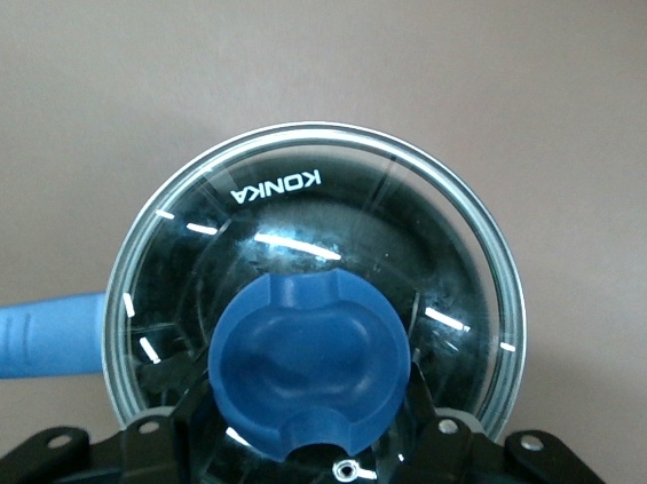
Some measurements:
Input: How wide must the gripper open to fit around the blue knob, in cm? Roughly is fine.
Output: 6 centimeters
Input: Camera distance of the blue knob, in cm? Roughly is fine.
Output: 14 centimeters
